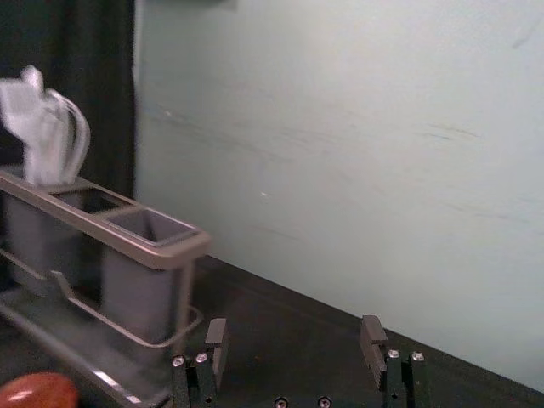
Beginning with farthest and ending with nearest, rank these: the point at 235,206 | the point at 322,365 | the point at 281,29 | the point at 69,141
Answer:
the point at 235,206
the point at 281,29
the point at 322,365
the point at 69,141

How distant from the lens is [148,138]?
0.973 meters

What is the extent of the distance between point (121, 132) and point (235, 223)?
0.417 meters

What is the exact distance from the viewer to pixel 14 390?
26.0 centimetres

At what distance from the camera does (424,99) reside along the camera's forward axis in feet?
2.177

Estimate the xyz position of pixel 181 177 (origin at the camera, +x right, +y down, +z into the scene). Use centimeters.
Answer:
(-25.6, -7.9, 95.3)

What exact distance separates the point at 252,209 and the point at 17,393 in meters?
0.653

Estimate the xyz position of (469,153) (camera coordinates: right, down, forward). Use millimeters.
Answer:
(389, -101, 653)

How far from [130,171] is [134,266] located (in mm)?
811

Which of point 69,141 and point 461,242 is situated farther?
point 461,242

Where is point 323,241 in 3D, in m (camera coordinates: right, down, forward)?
(0.127, 0.090, 0.820)

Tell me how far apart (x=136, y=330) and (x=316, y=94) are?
627 millimetres

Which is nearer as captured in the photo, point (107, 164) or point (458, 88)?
point (458, 88)

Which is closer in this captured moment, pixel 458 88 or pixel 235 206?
pixel 458 88

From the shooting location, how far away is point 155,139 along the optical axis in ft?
3.156

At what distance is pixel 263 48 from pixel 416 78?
346mm

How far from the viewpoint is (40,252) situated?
0.328 meters

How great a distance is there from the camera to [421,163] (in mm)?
692

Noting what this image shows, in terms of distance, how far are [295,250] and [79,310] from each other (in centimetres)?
55.7

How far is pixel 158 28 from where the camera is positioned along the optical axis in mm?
882

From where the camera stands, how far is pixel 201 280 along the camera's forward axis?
0.511m

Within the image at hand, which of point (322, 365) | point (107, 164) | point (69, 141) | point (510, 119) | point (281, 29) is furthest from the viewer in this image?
point (107, 164)

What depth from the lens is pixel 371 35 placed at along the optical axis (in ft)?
2.225
